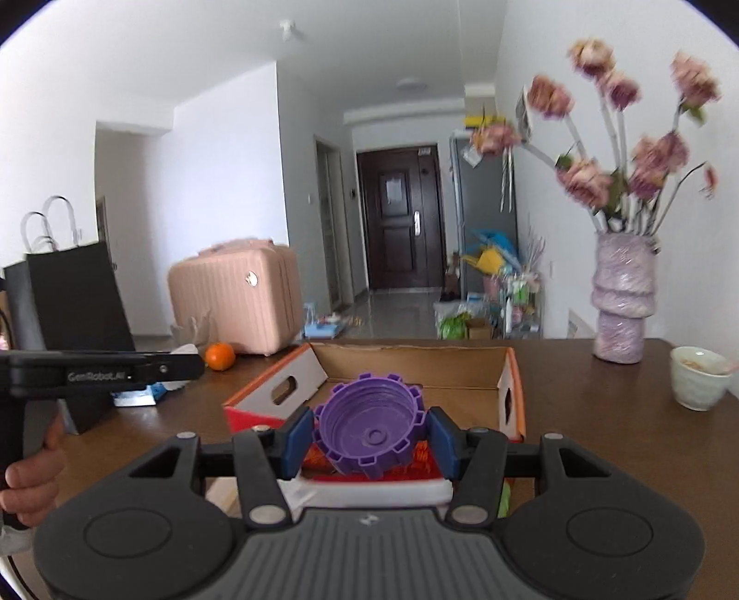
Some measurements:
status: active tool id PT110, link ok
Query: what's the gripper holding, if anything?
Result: a purple round notched lid
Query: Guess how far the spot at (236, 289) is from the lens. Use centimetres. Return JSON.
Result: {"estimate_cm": 67}
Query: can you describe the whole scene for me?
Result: a gripper is held over a dark brown table with an open red and white box, an orange, a pink case, a black bag and a small bowl on it. a tall vase of pink flowers stands on the right, and another hand-held device pokes in from the left. behind the table there are white walls and a hallway leading to a dark brown door.
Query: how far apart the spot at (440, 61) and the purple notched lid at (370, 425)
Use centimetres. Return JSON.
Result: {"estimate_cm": 361}
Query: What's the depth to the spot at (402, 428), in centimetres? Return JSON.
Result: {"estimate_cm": 14}
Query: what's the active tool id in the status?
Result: the active tool id is PT110.
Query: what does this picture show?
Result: a black gripper is in front of an open cardboard box on a dark table, with a vase of pink flowers and a pink case nearby in a bright home.
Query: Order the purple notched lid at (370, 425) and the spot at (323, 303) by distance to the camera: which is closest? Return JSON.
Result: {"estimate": "purple notched lid at (370, 425)"}
